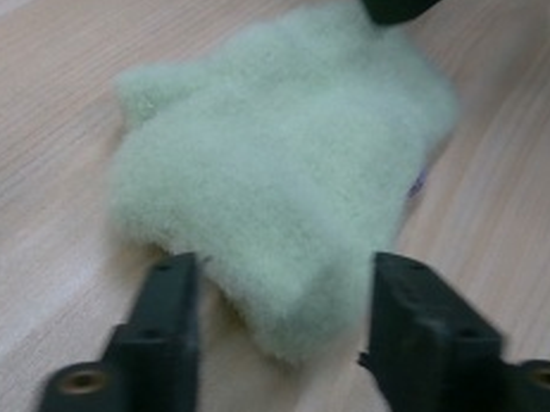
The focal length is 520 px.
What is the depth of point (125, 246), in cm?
12.9
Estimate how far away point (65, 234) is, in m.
0.126
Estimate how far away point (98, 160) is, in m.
0.139
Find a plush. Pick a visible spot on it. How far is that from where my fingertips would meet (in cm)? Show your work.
Where the fingertips would meet: at (289, 291), depth ≈ 11.4 cm
Plush: at (284, 132), depth ≈ 12.8 cm
Ahead = object depth − fingertip depth = 12.8 − 11.4 = 1.4 cm
Right of the fingertips ≈ 0.0 cm
Down from the fingertips ≈ -3.8 cm
Total distance = √(ahead² + right² + down²) = √(1.4² + 0.0² + (-3.8)²) = 4.0 cm
